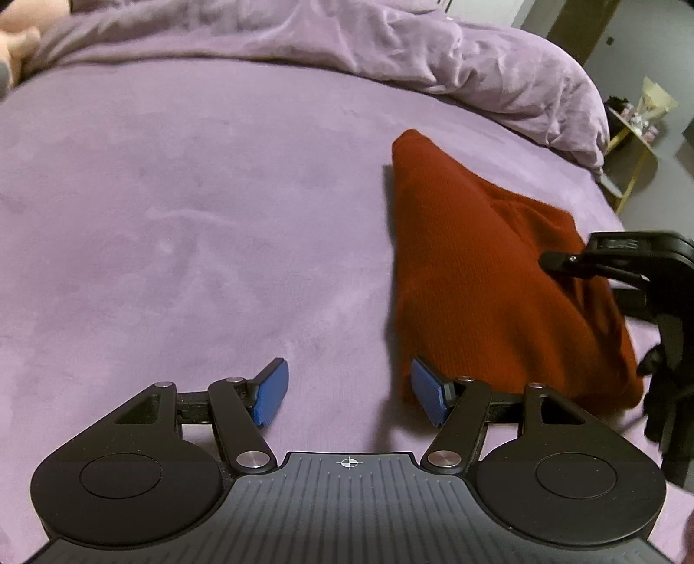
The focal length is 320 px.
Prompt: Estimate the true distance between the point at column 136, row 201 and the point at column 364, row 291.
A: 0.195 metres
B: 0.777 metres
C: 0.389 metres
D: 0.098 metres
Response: A: 0.195 metres

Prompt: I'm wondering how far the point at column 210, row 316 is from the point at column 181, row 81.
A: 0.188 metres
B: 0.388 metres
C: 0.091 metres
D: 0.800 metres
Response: B: 0.388 metres

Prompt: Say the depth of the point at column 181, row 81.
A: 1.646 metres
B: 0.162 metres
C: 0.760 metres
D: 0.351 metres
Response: D: 0.351 metres

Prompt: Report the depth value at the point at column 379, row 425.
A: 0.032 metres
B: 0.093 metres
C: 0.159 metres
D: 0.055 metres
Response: C: 0.159 metres

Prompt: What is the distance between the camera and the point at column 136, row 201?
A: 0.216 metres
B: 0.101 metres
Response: A: 0.216 metres

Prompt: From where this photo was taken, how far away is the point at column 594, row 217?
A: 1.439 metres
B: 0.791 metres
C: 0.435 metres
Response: C: 0.435 metres

